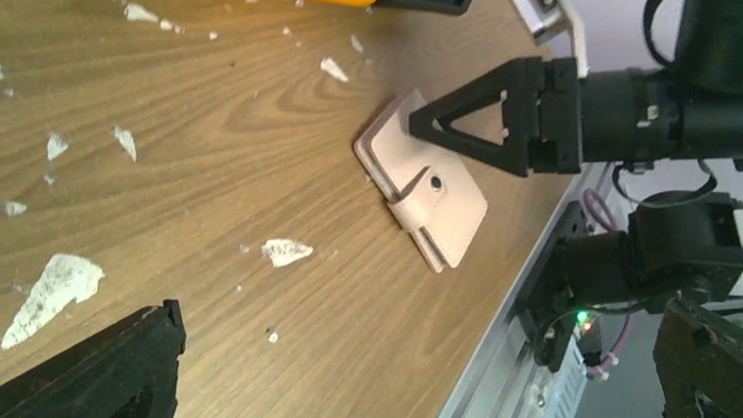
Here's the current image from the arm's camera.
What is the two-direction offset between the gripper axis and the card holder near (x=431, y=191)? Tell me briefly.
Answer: Move 1.1 centimeters to the right and 9.3 centimeters down.
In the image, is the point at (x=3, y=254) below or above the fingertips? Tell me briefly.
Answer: The point at (x=3, y=254) appears above the fingertips in the image.
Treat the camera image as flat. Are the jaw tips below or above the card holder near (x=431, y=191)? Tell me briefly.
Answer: In the camera image, the jaw tips are below the card holder near (x=431, y=191).
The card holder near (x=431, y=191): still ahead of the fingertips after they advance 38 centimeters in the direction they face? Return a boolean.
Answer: False
